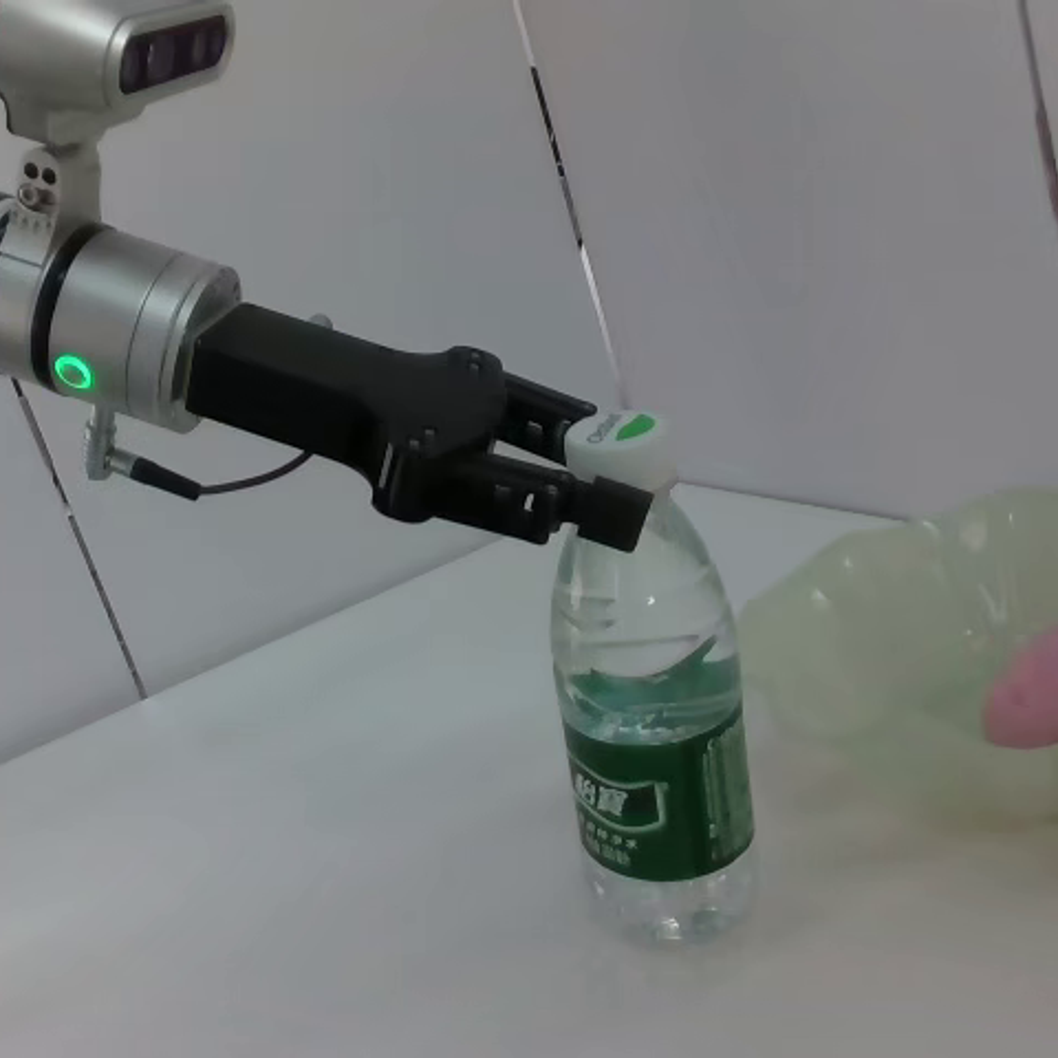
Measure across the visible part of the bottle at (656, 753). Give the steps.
Real size ≈ 19.0 cm
Opposite edges: (614, 412), (680, 942)
Size in pixels = sqrt((680 - 614)^2 + (942 - 412)^2) = 534 px
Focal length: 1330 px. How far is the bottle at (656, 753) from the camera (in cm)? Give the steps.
Distance from the camera = focal length * real size / size in pixels = 1330 * 19.0 / 534 = 47.3 cm
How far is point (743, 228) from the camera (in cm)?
79.0
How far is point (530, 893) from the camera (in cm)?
52.7
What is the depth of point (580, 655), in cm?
44.8
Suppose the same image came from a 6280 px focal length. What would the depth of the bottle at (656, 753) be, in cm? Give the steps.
Distance from the camera = focal length * real size / size in pixels = 6280 * 19.0 / 534 = 223.4 cm
